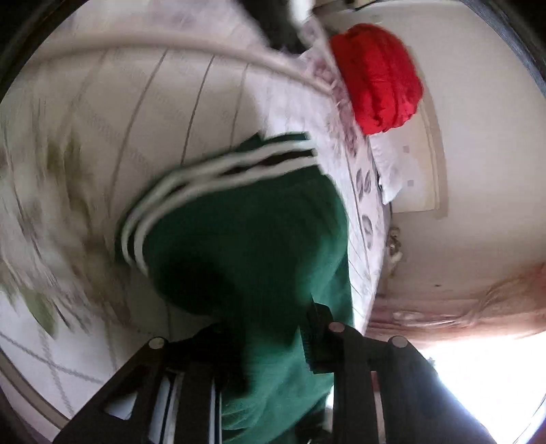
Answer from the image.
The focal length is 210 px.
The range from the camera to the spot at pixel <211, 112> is 8.0 inches.
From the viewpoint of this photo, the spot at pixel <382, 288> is 63.0 inches away.
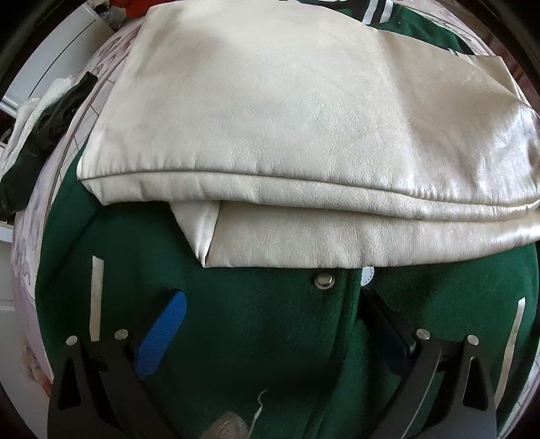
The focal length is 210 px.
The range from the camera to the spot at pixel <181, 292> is 4.1 inches.
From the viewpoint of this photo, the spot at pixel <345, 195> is 3.1 inches away.
